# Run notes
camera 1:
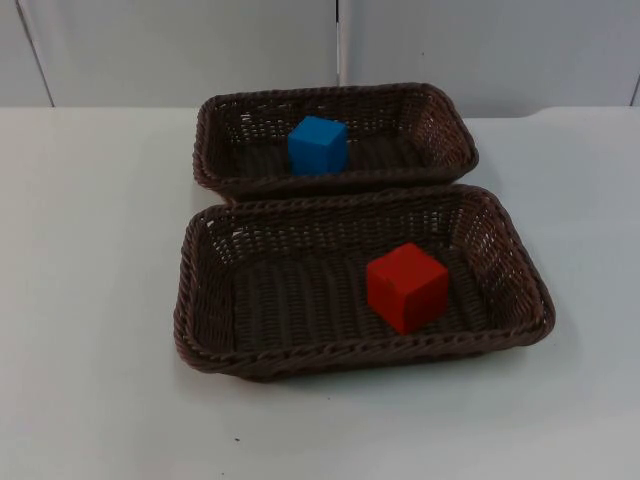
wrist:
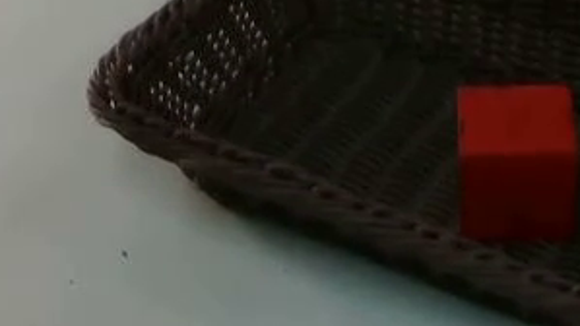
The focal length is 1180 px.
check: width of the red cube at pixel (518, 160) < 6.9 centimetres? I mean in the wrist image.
yes
